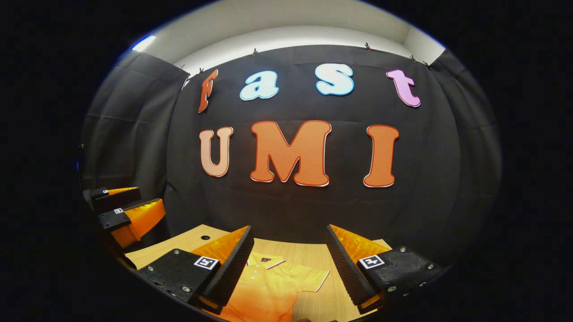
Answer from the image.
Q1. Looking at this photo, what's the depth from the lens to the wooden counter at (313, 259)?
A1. It's about 48.6 cm away.

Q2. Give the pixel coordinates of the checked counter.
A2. This photo doesn't show any checked counter.

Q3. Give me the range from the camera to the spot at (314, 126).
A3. It's 58.5 cm away.

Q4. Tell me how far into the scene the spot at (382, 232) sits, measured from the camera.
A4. I'd estimate 54.1 cm.

